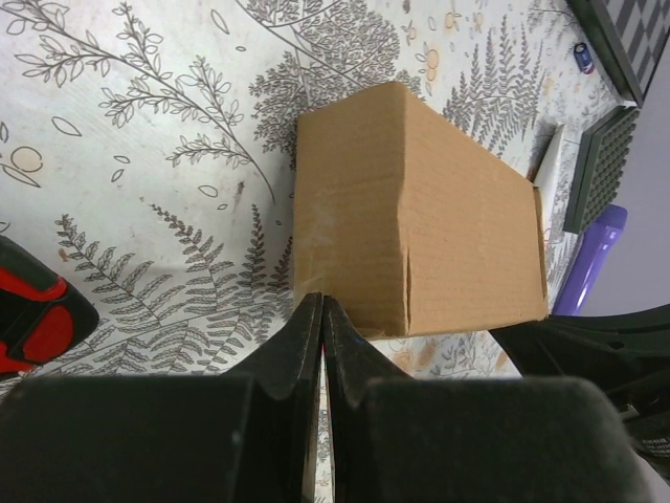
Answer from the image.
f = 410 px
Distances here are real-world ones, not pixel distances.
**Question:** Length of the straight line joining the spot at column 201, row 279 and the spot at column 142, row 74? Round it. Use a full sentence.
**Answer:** The distance separating the spot at column 201, row 279 and the spot at column 142, row 74 is roughly 0.08 m.

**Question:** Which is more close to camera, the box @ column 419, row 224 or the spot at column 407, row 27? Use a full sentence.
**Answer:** Of the box @ column 419, row 224 and the spot at column 407, row 27, the one in front from the camera's view is the box @ column 419, row 224.

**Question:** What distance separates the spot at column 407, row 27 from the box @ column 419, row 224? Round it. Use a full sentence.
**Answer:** The spot at column 407, row 27 and the box @ column 419, row 224 are 0.12 m apart.

